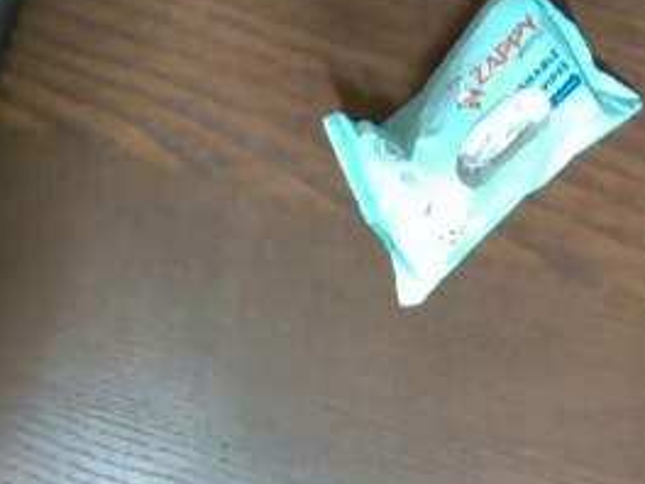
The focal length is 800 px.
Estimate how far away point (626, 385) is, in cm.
33.5
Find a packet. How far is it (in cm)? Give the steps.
Pixel: (524, 101)
Endpoints: (365, 216), (587, 48)
Size in the image = √((587 − 365)² + (216 − 48)²) = 278 px
Real size ≈ 10.3 cm
Distance = focal length × real size ÷ size in the image = 800 × 10.3 ÷ 278 = 29.6 cm
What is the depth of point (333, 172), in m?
0.341
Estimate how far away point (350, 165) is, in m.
0.309
